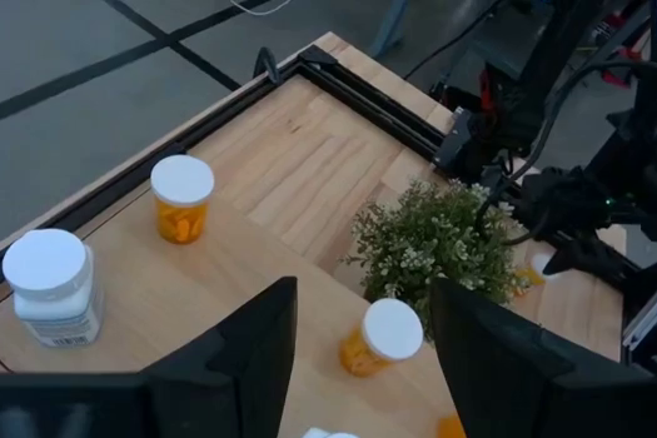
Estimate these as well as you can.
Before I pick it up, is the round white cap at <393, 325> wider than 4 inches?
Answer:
No.
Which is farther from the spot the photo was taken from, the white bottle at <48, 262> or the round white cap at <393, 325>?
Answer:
round white cap
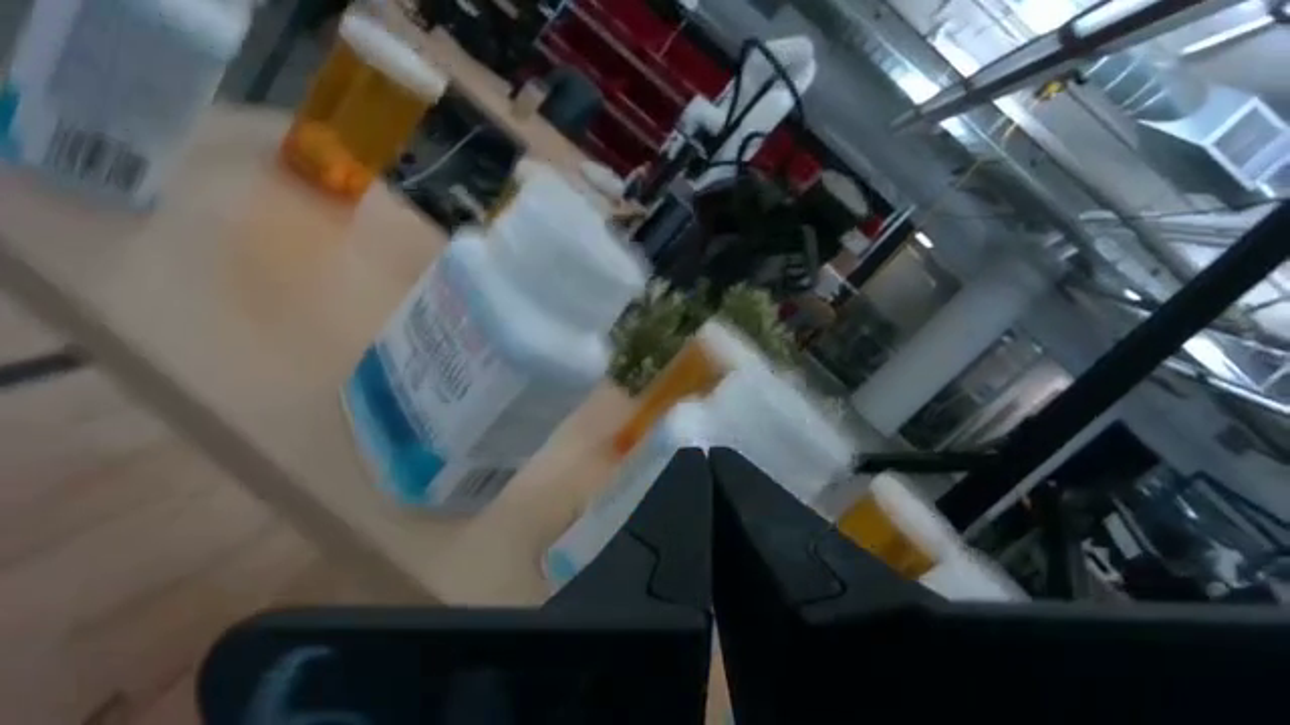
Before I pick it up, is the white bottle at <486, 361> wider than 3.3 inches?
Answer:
No.
